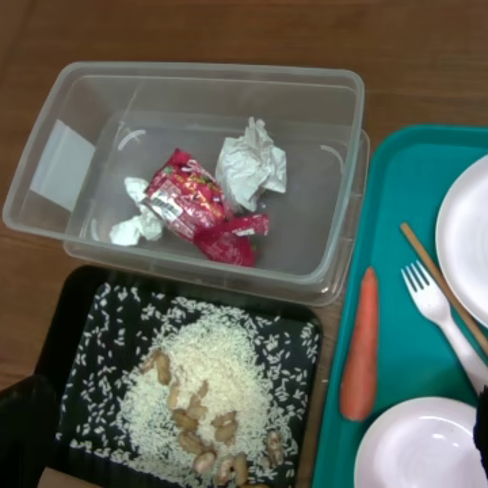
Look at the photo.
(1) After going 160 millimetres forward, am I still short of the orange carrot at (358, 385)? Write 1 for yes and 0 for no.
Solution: 1
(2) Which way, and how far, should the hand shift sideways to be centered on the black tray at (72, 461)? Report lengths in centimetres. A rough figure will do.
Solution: 19 centimetres to the left
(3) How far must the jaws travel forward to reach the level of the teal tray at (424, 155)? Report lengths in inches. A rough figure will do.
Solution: 14 inches
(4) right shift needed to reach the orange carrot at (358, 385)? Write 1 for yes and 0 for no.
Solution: 1
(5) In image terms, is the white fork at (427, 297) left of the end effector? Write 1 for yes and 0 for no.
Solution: 0
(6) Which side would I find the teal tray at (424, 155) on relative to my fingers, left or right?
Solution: right
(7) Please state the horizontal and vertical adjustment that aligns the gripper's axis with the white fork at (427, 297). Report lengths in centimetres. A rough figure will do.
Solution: 14 centimetres to the right; 14 centimetres down
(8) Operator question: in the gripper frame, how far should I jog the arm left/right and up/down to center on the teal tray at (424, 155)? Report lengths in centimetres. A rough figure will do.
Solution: 15 centimetres to the right; 4 centimetres down
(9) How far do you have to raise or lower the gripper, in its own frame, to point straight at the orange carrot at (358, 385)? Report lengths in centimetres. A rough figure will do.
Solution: 19 centimetres down
